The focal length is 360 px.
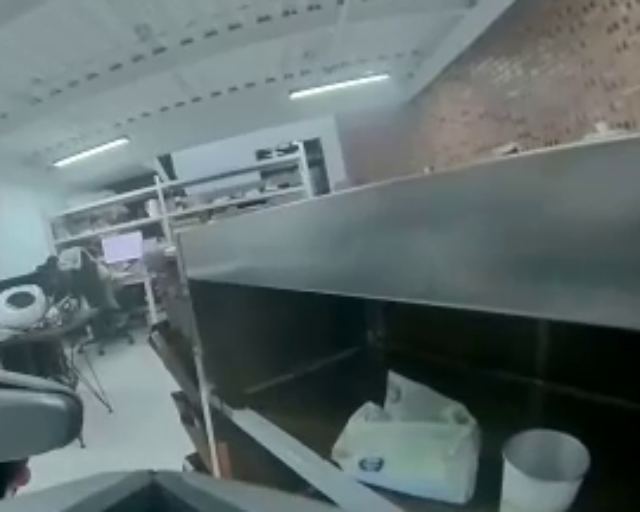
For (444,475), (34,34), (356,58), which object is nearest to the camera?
(444,475)

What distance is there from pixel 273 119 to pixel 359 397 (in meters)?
4.030

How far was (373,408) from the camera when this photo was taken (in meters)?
0.413

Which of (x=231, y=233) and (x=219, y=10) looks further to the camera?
(x=219, y=10)

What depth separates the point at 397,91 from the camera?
182.29 inches

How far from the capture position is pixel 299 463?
42.0 centimetres

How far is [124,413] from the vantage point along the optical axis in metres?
1.935

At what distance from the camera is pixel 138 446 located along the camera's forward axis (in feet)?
5.282

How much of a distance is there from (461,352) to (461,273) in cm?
51.9

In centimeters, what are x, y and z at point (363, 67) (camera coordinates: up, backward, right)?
(210.3, -409.2, 60.3)

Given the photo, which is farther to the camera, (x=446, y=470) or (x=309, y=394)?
(x=309, y=394)

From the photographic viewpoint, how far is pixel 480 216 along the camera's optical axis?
0.196 meters

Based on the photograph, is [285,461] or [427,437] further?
[285,461]

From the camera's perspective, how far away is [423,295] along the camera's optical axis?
0.231 metres

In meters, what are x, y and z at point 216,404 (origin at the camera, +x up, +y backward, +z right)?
(-0.255, -0.567, -0.162)

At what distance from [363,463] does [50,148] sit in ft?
15.604

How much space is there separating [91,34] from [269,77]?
6.896 ft

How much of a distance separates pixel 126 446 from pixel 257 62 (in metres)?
3.593

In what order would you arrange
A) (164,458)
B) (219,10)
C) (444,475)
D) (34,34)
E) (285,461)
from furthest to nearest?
(219,10)
(34,34)
(164,458)
(285,461)
(444,475)

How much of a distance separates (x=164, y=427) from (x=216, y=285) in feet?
5.629

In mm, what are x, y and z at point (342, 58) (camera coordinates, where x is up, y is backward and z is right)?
(2120, -3868, 360)

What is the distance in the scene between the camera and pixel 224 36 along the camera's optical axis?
9.221 ft

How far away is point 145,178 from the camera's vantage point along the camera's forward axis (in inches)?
154.05
